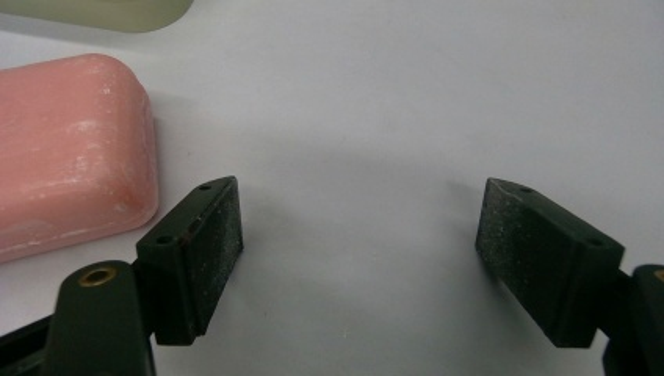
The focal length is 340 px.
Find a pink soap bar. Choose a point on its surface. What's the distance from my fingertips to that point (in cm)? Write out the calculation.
Where the fingertips would meet: pixel (358, 207), depth: about 11.2 cm
Pink soap bar: pixel (77, 130), depth: about 8.7 cm
Ahead = object depth - fingertip depth = 8.7 - 11.2 = -2.5 cm
Right of the fingertips: about -7.4 cm
Down from the fingertips: about -2.1 cm
Total distance = sqrt(ahead^2 + right^2 + down^2) = sqrt((-2.5)^2 + (-7.4)^2 + (-2.1)^2) = 8.1 cm
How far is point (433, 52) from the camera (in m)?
0.145
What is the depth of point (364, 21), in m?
0.154
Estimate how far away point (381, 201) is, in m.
0.112
